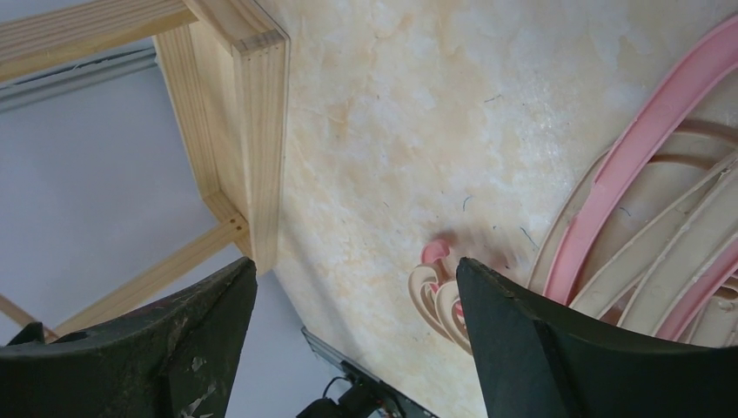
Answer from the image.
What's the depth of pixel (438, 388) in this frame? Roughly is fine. 51 centimeters
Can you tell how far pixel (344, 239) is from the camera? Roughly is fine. 49 centimeters
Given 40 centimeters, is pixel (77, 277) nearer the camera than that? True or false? False
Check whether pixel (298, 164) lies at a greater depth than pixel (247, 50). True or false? True
